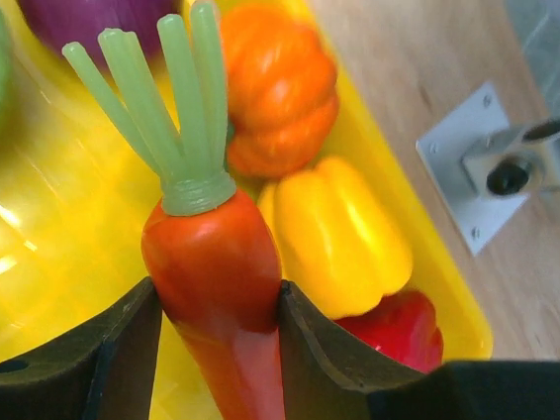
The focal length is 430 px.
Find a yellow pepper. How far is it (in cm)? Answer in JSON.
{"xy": [343, 247], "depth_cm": 21.3}
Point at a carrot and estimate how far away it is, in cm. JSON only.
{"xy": [209, 254], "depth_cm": 11.8}
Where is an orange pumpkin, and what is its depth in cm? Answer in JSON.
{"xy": [279, 63], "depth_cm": 18.4}
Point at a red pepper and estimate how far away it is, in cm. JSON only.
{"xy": [396, 328], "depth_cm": 22.9}
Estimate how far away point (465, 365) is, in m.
0.03
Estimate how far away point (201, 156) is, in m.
0.11
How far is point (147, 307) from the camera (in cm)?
12.1
